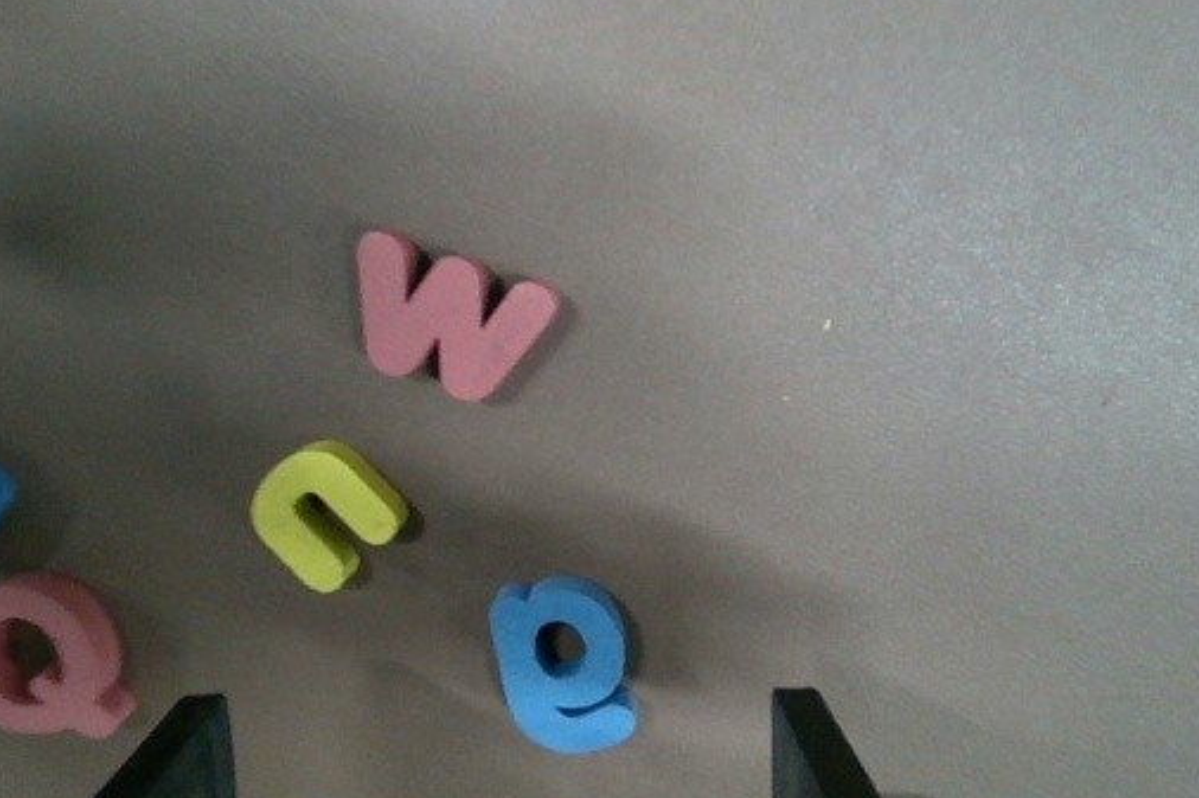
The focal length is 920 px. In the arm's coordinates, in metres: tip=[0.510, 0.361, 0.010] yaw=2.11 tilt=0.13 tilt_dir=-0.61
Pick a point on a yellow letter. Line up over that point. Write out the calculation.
Yellow letter: at (328, 512)
Spot straight below the gripper: (512, 679)
Offset right in the picture: about -0.037 m
Offset up in the picture: about 0.029 m
Picture right, in the arm's axes = (cos(yaw), sin(yaw)) = (cos(2.11), sin(2.11)) = (-0.513, 0.858)
Picture up, in the arm's axes = (-sin(yaw), cos(yaw)) = (-0.858, -0.513)
Move = offset right * picture right + offset up * picture up = -0.037 * (-0.513, 0.858) + 0.029 * (-0.858, -0.513) = (-0.006, -0.047) m
New position = tip + move = (0.510, 0.361) + (-0.006, -0.047) = (0.504, 0.314) m
Distance to move = sqrt((-0.006)^2 + (-0.047)^2) = 0.047 m
Lined up before the move (within 0.02 m)? 0.047 >= 0.02, so no
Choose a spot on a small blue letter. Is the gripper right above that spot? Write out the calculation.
Small blue letter: at (565, 668)
Spot straight below the gripper: (512, 679)
Offset right in the picture: about 0.010 m
Offset up in the picture: about 0.001 m
Picture right, in the arm's axes = (cos(yaw), sin(yaw)) = (cos(2.11), sin(2.11)) = (-0.513, 0.858)
Picture up, in the arm's axes = (-sin(yaw), cos(yaw)) = (-0.858, -0.513)
Move = offset right * picture right + offset up * picture up = 0.010 * (-0.513, 0.858) + 0.001 * (-0.858, -0.513) = (-0.006, 0.008) m
New position = tip + move = (0.510, 0.361) + (-0.006, 0.008) = (0.504, 0.369) m
Distance to move = sqrt((-0.006)^2 + 0.008^2) = 0.010 m
Lined up (within 0.02 m)? 0.010 < 0.02, so yes
